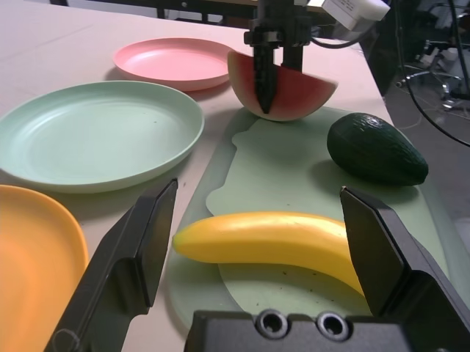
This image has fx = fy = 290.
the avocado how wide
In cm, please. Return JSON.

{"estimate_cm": 5.5}

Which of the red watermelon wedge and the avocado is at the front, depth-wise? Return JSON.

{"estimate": "avocado"}

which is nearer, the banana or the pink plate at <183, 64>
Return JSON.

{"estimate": "banana"}

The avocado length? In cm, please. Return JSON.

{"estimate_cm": 9.5}

